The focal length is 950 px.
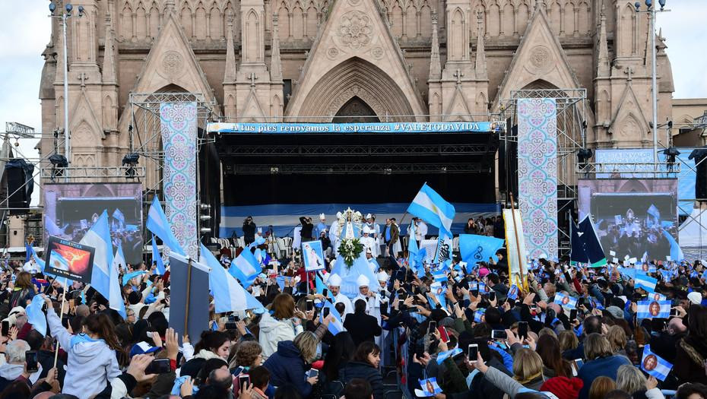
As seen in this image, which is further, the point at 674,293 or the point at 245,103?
the point at 245,103

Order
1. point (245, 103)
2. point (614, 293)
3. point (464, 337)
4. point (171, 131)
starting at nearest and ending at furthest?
point (464, 337)
point (614, 293)
point (171, 131)
point (245, 103)

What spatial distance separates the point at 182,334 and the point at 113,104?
95.7 ft

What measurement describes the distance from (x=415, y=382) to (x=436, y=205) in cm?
1142

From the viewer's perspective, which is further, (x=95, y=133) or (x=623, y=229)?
(x=95, y=133)

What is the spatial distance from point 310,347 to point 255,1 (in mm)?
30174

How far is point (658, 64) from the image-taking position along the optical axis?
39344 millimetres

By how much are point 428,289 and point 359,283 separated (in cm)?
137

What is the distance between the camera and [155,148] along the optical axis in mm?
37562

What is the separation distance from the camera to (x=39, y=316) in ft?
33.5

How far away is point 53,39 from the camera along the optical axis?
39156mm

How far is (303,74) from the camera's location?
37.1 meters

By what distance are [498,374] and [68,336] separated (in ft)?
12.3

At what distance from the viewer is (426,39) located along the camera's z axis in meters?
38.9

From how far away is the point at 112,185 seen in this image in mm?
28953

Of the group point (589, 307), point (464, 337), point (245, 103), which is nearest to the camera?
point (464, 337)

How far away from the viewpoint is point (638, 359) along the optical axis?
8.84m

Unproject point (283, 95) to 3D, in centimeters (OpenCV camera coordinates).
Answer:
(-273, -404, 3694)

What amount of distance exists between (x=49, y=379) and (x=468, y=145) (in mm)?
26599

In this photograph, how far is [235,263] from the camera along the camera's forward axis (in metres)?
16.2

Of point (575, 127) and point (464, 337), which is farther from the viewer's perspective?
point (575, 127)

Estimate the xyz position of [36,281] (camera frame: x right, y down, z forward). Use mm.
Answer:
(-5751, 1488, 17266)

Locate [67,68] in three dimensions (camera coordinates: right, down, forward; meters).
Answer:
(-10.90, -4.98, 36.28)
